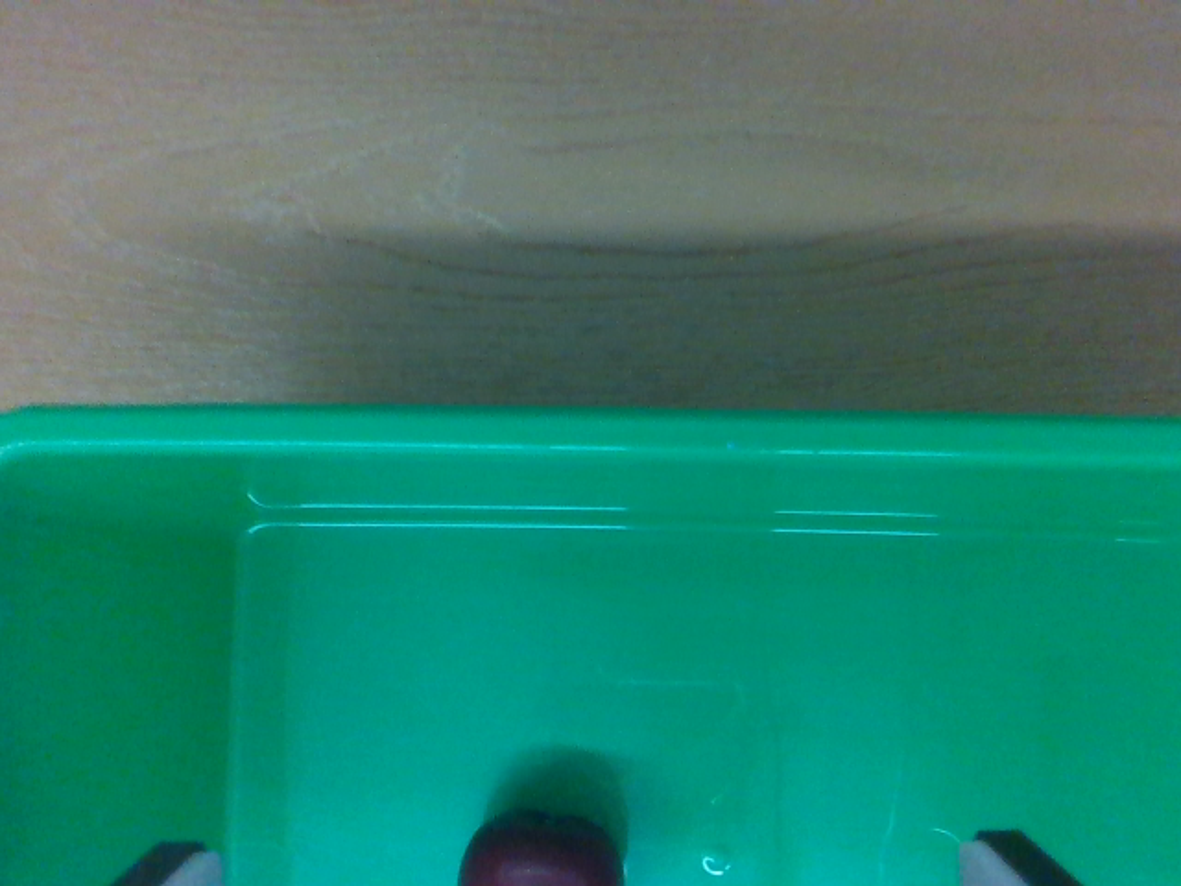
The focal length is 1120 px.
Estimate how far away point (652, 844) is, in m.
0.375
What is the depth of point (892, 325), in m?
0.381
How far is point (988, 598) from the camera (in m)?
0.371
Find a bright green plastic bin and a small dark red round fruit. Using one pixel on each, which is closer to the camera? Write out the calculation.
Bright green plastic bin: at (842, 645), depth ≈ 37.4 cm
Small dark red round fruit: at (523, 848), depth ≈ 33.9 cm
Depths: 33.9 < 37.4
Closer to the camera: small dark red round fruit
